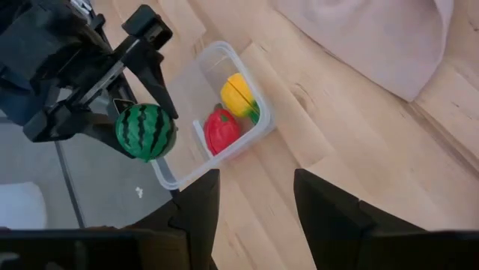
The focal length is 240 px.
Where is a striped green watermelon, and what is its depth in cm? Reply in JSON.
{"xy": [145, 127], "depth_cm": 23.4}
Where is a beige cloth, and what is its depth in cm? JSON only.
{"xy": [385, 34], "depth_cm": 26.7}
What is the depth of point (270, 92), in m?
0.34
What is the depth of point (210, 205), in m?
0.08
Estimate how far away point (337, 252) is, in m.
0.07
